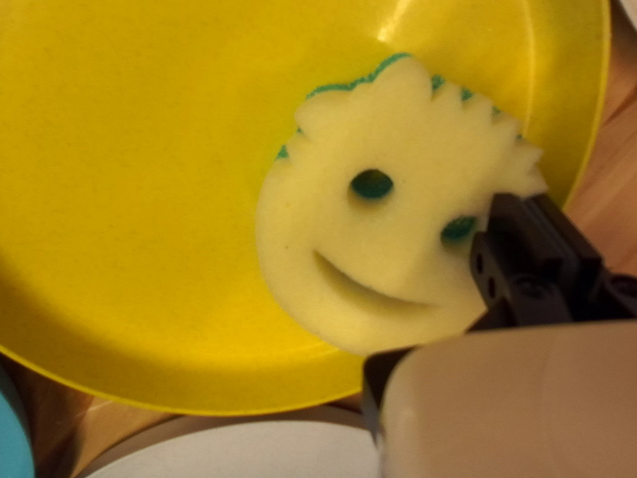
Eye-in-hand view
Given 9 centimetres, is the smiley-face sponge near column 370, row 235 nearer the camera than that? No
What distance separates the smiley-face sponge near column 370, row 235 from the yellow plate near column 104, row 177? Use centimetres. 10.1
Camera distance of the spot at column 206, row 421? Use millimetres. 234
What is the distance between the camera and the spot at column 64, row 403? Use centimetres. 23.2
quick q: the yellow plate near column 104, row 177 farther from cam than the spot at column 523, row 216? Yes
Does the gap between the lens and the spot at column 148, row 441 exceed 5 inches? Yes
